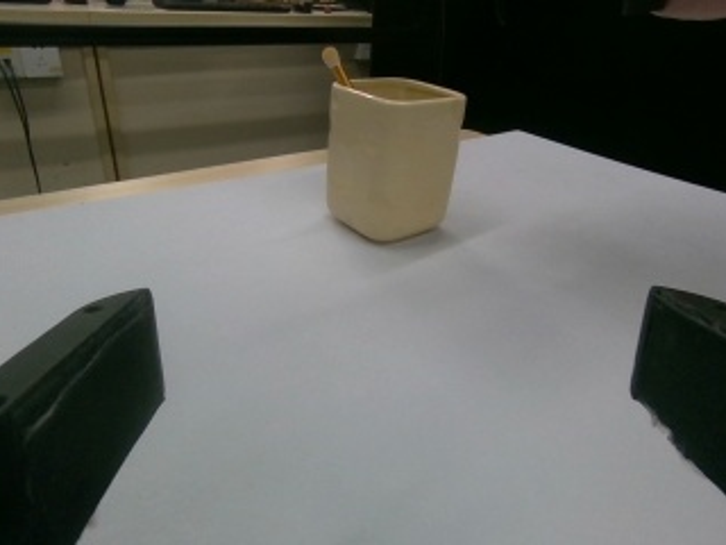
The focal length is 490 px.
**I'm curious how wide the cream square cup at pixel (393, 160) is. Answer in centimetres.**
9 centimetres

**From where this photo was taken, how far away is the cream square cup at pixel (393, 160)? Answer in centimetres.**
35 centimetres

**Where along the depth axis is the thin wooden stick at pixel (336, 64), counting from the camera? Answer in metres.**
0.37 metres

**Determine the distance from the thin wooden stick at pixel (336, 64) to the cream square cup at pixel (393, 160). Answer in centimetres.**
9 centimetres

